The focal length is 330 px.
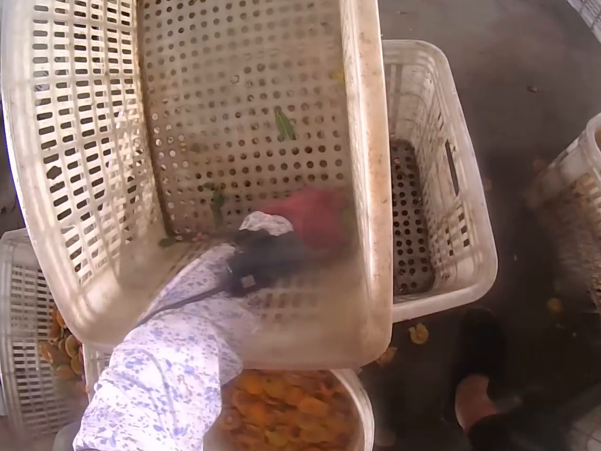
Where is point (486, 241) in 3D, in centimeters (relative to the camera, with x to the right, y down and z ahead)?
(19.7, 1.8, 31.1)

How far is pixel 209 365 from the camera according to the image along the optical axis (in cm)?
22.6

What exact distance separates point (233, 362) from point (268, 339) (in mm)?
52

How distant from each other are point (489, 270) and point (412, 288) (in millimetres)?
288

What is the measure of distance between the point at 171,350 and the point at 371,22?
0.253 metres

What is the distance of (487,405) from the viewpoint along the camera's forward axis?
0.409m

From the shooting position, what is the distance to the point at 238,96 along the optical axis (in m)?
0.453

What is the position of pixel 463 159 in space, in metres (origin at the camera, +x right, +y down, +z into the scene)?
(0.189, -0.077, 0.347)

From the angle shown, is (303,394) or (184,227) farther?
(184,227)

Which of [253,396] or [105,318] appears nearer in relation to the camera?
[105,318]

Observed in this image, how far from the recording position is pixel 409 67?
17.40 inches

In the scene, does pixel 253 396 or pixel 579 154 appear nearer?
pixel 579 154

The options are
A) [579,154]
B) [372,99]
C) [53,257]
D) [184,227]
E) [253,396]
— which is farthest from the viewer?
[184,227]

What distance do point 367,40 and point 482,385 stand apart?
53.4cm

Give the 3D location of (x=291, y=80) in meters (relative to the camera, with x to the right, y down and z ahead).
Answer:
(-0.016, -0.203, 0.434)

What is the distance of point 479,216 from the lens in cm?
32.3

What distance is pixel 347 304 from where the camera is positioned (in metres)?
0.320

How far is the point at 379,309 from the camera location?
0.242m

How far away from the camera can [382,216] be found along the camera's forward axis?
0.214 meters

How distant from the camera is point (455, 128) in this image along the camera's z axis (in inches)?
13.89

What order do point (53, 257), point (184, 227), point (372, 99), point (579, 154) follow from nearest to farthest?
point (372, 99) < point (53, 257) < point (579, 154) < point (184, 227)

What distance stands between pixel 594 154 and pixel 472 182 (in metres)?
0.205

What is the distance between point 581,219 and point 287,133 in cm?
49.4
